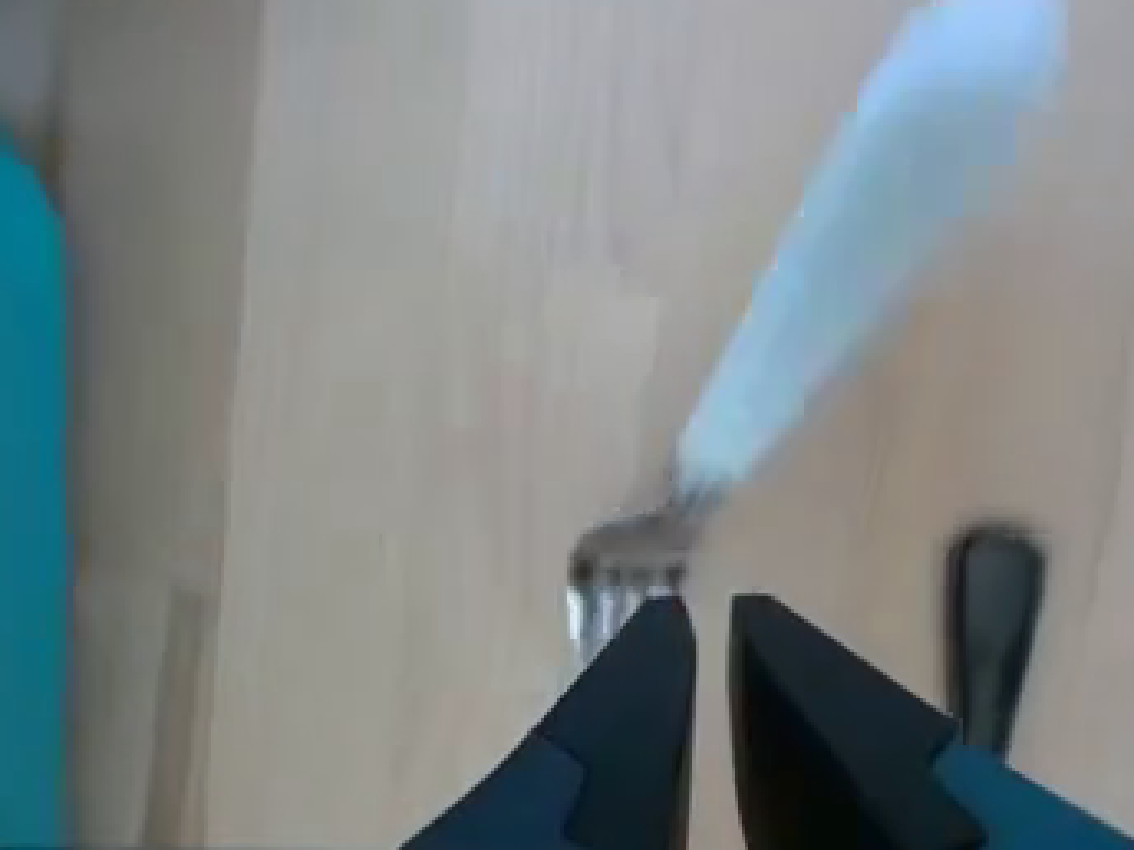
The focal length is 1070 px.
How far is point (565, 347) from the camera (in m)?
0.224
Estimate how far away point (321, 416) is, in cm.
23.5
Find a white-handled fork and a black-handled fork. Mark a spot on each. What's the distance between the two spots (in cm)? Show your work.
White-handled fork: pixel (838, 242), depth ≈ 21.1 cm
Black-handled fork: pixel (993, 614), depth ≈ 21.4 cm
Difference across the image ≈ 8.1 cm
Depth difference = 21.4 − 21.1 = 0.3 cm
Straight-line distance = √(difference across the image² + depth difference²) = √(8.1² + 0.3²) = 8.1 cm
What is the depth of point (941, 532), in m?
0.215
